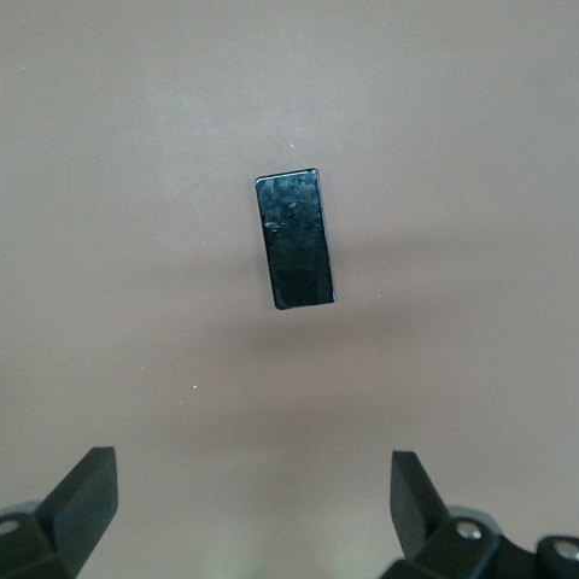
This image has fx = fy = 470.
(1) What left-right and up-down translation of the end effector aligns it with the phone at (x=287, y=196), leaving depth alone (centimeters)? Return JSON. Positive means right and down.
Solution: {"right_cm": 1.3, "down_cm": -12.5}
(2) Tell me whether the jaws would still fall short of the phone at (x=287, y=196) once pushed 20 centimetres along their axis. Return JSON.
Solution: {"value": true}
